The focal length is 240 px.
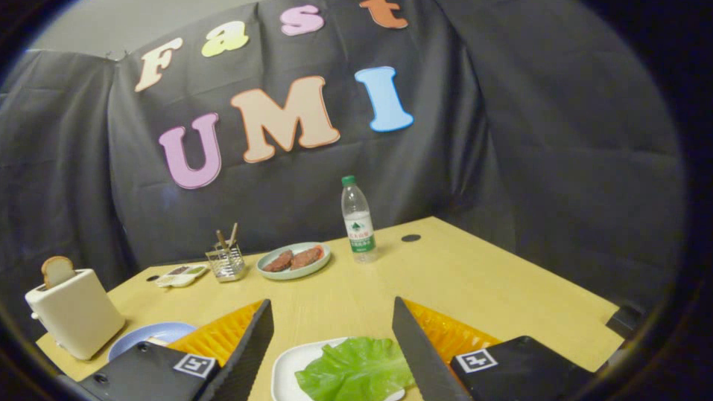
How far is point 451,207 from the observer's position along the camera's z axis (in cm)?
92.6

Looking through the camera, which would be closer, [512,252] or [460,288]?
[460,288]

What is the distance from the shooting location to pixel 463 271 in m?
0.428

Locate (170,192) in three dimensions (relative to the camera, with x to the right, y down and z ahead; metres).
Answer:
(-0.769, -0.048, 0.806)

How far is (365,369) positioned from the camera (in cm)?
20.2

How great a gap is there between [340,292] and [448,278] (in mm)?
210

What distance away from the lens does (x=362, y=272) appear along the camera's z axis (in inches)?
20.59

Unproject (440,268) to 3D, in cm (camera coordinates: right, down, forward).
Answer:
(17.6, 15.9, 46.5)

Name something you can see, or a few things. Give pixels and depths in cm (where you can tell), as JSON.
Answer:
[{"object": "plastic water bottle", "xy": [358, 221]}, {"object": "green lettuce leaf", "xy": [354, 372], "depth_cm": 19.9}, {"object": "blue plate", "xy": [140, 338]}, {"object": "black disc", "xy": [410, 237], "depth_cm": 68.9}, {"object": "cream toaster", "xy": [74, 312]}, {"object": "small white tray", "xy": [182, 277], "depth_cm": 57.3}]

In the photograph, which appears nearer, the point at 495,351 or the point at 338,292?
the point at 495,351

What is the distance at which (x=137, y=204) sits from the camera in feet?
2.531

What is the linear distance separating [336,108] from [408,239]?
1.990ft

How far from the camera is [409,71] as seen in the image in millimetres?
874

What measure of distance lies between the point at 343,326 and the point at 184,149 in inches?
37.53

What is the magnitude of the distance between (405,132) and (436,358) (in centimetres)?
91.8

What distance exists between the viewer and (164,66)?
727 millimetres

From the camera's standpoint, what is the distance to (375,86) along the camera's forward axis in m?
0.870
